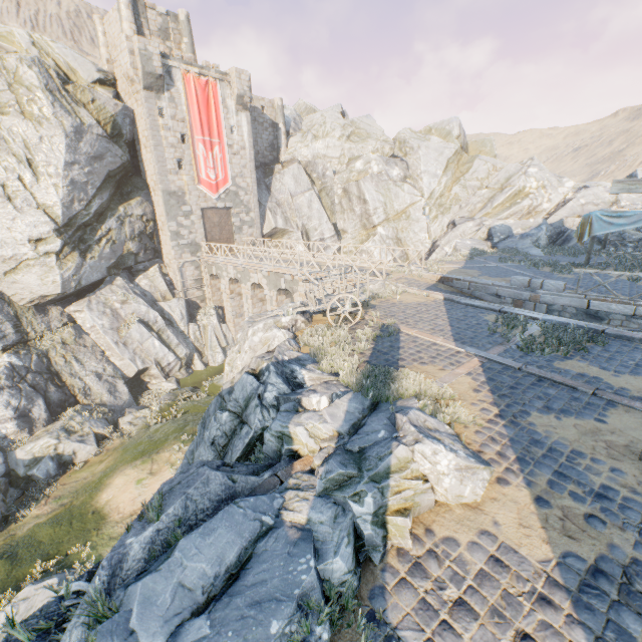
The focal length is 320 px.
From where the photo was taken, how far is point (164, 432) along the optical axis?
56.0 feet

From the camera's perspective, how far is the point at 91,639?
2799 millimetres

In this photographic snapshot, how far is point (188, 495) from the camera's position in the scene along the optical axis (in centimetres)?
436

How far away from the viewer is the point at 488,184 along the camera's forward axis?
33.6 meters

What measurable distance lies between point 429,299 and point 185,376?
19.6 m

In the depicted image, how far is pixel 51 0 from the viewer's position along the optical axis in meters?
67.4

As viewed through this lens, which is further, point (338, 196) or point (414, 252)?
point (338, 196)

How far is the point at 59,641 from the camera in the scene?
11.3 feet

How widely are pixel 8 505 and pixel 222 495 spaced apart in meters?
16.7

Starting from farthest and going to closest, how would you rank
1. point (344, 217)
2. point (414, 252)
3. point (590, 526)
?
point (344, 217) > point (414, 252) > point (590, 526)

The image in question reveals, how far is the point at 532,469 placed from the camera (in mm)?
4922

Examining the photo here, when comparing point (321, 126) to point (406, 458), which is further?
point (321, 126)

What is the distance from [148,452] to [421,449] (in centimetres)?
1570

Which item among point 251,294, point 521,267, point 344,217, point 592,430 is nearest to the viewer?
point 592,430

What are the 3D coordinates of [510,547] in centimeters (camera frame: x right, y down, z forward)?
(226, 271, 384)

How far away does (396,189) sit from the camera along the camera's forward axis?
3384 centimetres

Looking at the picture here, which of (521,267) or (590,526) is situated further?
(521,267)

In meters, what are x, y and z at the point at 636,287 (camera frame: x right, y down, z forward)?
(14.13, -1.50, 14.38)

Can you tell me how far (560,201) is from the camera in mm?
28609

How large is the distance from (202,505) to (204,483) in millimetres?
286

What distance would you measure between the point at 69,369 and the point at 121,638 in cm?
2220

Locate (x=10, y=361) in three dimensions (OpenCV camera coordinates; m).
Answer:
(-17.30, 2.26, 17.89)

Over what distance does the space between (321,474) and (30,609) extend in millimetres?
12736
